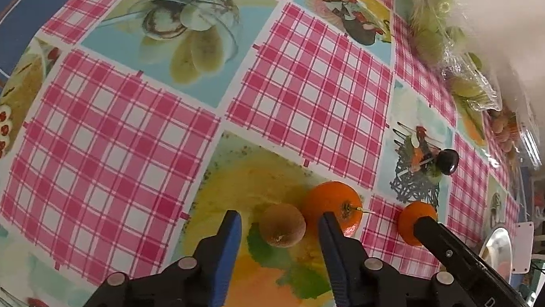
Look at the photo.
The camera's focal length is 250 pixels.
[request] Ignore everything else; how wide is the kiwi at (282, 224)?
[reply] 1.0 inches, roughly.
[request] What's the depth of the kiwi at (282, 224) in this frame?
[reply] That's 4.9 inches.
